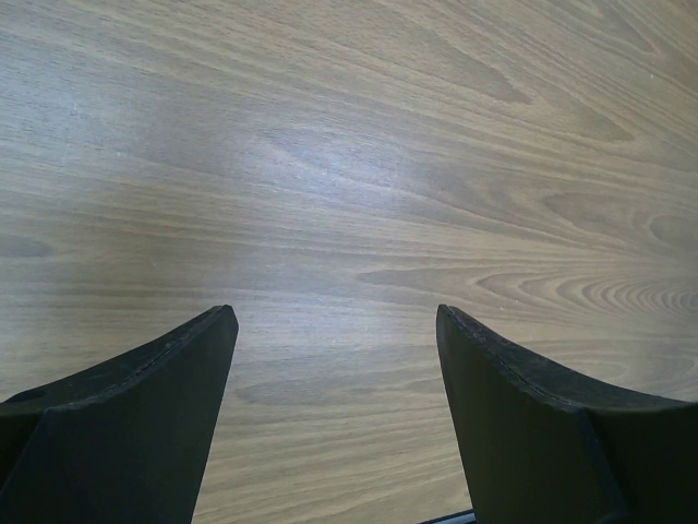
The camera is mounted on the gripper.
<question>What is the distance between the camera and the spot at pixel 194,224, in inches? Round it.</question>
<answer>8</answer>
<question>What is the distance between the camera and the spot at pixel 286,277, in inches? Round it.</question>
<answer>9</answer>
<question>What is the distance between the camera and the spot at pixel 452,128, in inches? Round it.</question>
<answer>10</answer>
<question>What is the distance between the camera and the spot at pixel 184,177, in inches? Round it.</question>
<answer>8</answer>
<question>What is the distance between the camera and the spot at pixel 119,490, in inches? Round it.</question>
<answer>3</answer>
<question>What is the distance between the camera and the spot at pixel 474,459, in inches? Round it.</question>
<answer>4</answer>
